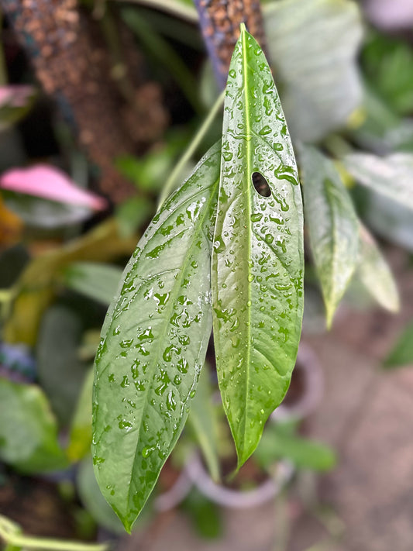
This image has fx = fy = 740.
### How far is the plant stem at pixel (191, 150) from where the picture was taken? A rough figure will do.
33 cm

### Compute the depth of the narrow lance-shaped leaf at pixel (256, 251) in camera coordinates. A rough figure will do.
27 cm

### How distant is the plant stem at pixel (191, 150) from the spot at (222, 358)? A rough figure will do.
10 cm

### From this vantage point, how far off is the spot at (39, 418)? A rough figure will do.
42 cm

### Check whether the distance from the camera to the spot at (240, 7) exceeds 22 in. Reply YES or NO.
NO

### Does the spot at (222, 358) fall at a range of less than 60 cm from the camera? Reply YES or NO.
YES

